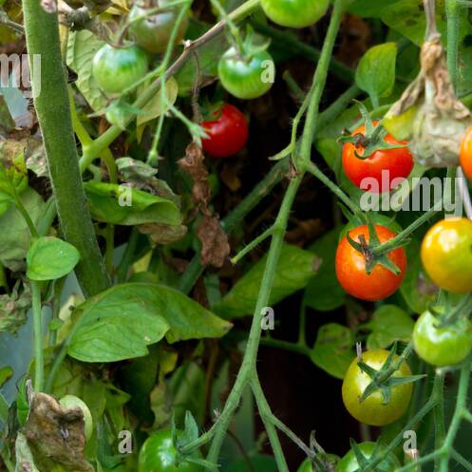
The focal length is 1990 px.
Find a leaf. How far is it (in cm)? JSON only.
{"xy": [136, 322], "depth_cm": 77.2}
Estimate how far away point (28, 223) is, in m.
0.79
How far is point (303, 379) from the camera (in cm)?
90.2
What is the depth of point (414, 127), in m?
0.64
